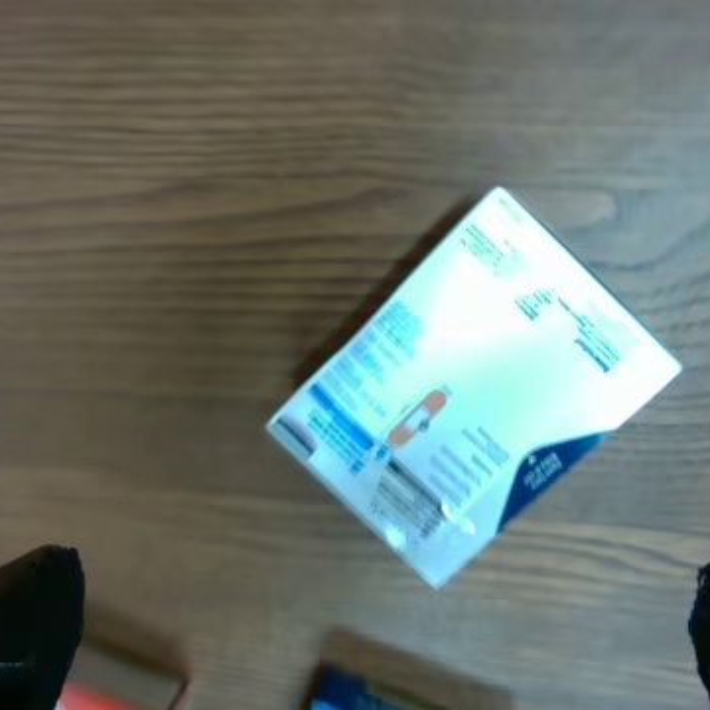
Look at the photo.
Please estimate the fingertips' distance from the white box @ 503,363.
11.7 centimetres.
